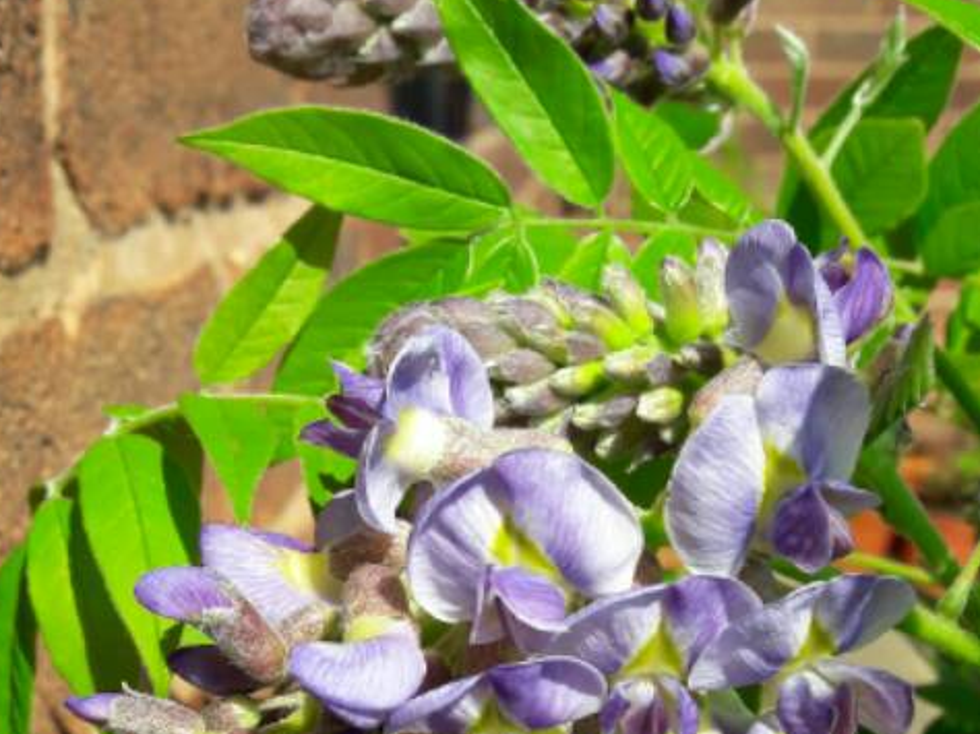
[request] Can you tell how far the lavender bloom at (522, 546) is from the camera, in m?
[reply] roughly 0.204 metres
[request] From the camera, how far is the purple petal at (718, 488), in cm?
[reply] roughly 20.4 centimetres
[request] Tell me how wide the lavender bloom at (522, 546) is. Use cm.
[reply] roughly 1.8 centimetres
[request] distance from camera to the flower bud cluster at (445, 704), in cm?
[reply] roughly 20.0 centimetres
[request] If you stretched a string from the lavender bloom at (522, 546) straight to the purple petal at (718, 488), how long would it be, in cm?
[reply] roughly 1.6 centimetres
